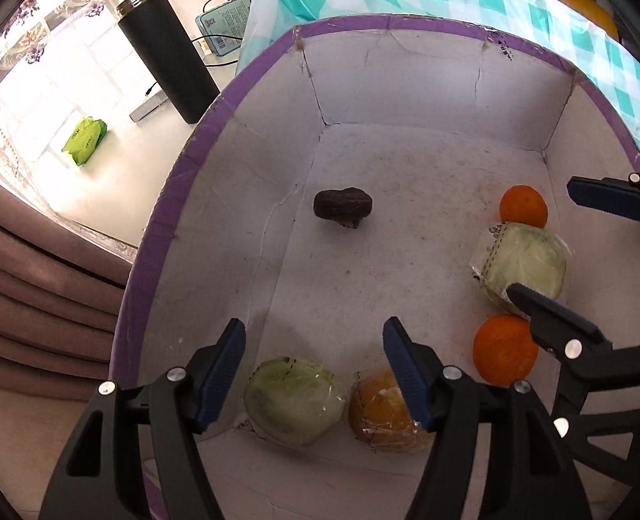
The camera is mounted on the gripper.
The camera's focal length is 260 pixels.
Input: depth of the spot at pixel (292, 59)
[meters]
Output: 0.156 meters
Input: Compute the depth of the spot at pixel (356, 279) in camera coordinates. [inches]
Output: 7.3 inches
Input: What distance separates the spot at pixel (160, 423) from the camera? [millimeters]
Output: 50 millimeters
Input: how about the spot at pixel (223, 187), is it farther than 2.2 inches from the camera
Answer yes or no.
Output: Yes
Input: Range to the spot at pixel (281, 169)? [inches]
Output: 7.4 inches
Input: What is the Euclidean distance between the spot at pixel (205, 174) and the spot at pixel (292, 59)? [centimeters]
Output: 12.3 centimeters
